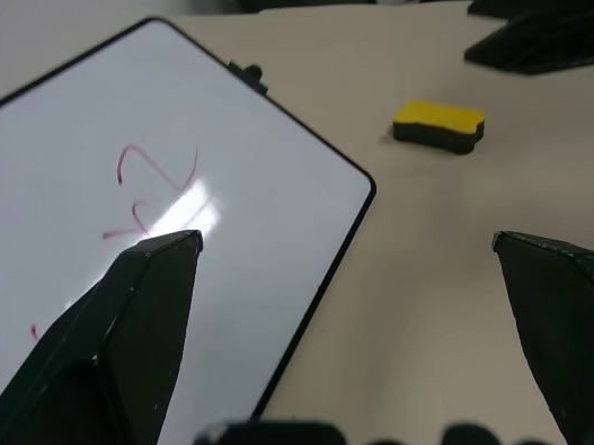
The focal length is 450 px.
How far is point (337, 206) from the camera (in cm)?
36.7
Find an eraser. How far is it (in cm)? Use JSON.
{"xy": [437, 125], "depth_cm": 40.3}
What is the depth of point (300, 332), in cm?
30.0
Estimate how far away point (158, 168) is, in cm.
31.3
